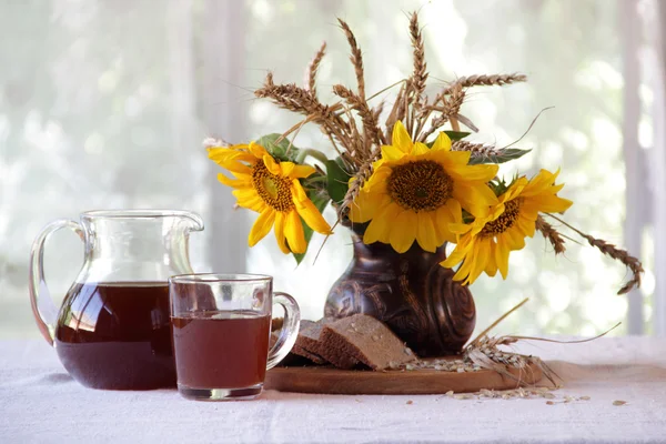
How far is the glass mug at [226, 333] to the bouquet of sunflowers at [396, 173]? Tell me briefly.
They're about 19.7 centimetres apart.
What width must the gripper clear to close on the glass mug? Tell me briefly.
Around 9.6 centimetres across.
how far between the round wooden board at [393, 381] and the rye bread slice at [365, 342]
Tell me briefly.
That's roughly 4.6 centimetres.
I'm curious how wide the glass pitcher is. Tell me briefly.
14.2 centimetres wide.
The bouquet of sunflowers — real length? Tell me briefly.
It measures roughly 36.4 centimetres.
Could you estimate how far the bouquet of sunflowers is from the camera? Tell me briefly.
About 99.4 centimetres.
